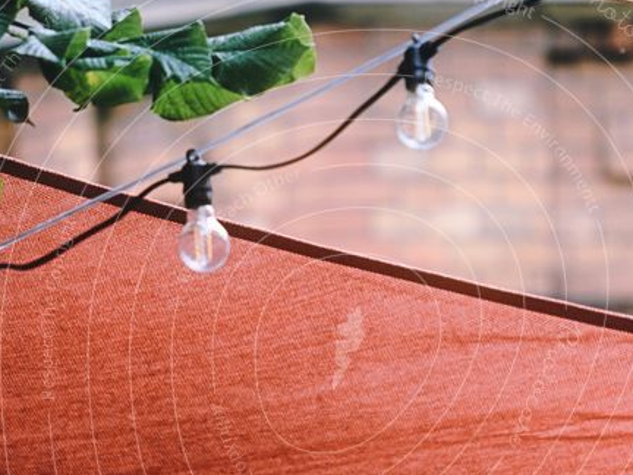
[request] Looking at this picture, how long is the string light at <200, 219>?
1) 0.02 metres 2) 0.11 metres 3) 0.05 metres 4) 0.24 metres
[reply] 2
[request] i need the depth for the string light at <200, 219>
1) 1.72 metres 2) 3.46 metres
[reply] 1
